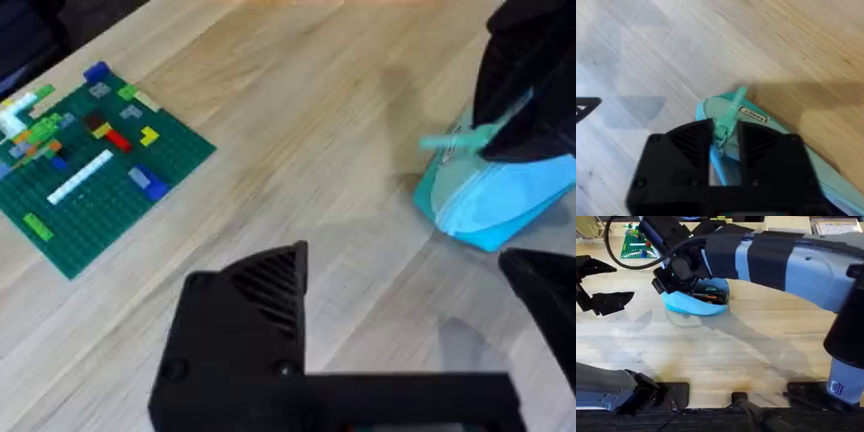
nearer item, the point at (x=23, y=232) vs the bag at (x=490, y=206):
the bag at (x=490, y=206)
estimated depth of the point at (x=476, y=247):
13.1 in
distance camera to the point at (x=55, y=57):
52.2 in
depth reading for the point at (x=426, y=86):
16.2 in
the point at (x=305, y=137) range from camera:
15.7 in
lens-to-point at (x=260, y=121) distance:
16.2 in
